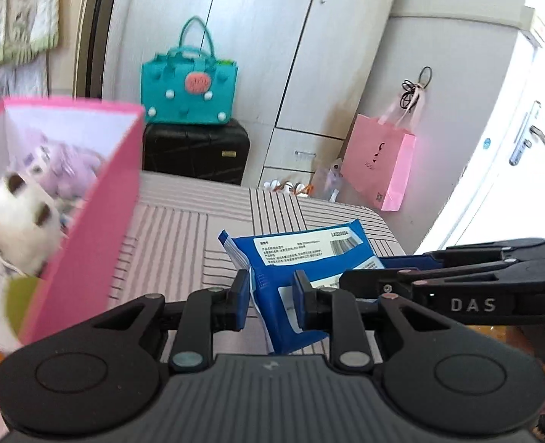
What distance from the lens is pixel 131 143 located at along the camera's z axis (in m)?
0.224

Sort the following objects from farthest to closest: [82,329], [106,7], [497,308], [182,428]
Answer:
[106,7] → [497,308] → [82,329] → [182,428]

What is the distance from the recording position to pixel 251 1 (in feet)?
2.542

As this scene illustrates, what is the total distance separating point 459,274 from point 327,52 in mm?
1090

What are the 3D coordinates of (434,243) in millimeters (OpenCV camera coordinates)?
(499, 71, 775)

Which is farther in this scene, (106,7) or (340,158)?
(340,158)

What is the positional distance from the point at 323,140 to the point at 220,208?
3.213 ft

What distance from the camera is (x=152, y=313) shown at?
3.32 inches

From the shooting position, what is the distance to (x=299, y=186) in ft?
4.315

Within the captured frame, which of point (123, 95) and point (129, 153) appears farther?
point (123, 95)

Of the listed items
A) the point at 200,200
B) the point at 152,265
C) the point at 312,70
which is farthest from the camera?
the point at 312,70

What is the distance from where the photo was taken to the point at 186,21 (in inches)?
30.24

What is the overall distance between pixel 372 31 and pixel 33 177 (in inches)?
47.93

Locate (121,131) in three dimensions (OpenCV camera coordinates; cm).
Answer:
(-16.3, -9.6, 26.5)

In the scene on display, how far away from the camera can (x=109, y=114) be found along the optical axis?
252mm

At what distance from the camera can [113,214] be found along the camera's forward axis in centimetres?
19.9

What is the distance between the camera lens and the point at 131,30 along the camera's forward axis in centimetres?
72.7

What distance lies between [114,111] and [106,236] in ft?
0.498

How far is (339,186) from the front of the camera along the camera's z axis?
120.6 cm

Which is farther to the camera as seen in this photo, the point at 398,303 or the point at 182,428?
the point at 398,303

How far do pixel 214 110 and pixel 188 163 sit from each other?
19.0 cm

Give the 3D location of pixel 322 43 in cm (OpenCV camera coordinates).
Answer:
(19.5, -68.2, 93.1)

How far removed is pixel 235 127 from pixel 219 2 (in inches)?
18.41
